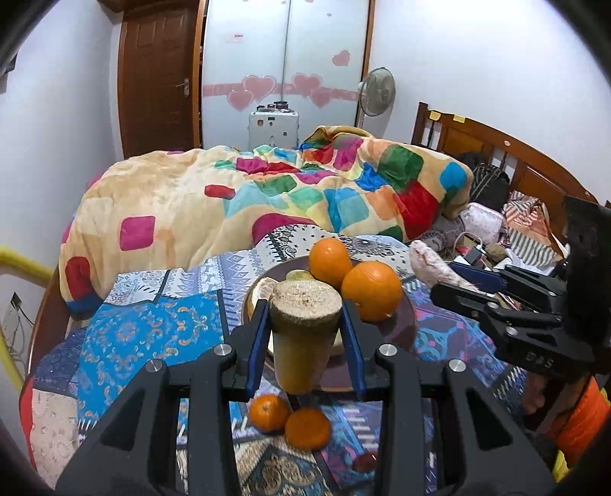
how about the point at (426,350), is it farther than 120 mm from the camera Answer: Yes.
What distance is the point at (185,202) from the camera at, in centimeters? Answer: I'd estimate 48.4 cm.
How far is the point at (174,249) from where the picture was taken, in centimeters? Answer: I'd say 41.1 cm.
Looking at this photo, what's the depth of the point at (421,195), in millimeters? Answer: The depth is 603 mm.
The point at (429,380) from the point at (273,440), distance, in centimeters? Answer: Approximately 15.9 cm.
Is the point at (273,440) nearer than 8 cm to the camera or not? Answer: No.
